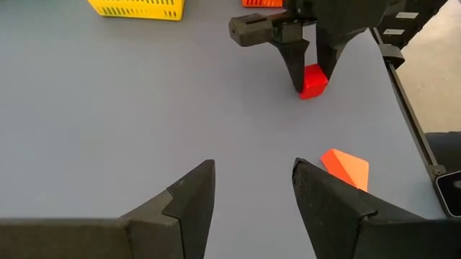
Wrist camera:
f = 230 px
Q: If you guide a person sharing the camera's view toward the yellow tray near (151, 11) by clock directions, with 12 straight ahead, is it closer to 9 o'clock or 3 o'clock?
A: 9 o'clock
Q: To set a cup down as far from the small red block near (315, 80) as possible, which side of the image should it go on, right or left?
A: Left
